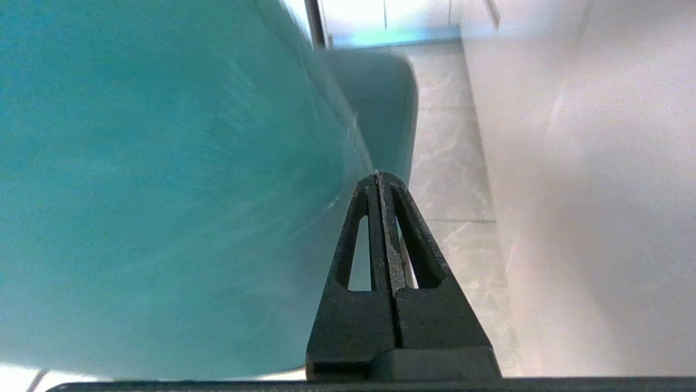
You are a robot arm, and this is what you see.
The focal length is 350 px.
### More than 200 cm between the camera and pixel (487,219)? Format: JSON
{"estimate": false}

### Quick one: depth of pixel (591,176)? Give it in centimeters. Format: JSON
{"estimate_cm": 36.8}

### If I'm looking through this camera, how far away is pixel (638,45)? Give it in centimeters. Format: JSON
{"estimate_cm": 28.7}

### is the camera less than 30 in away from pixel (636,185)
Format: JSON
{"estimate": true}

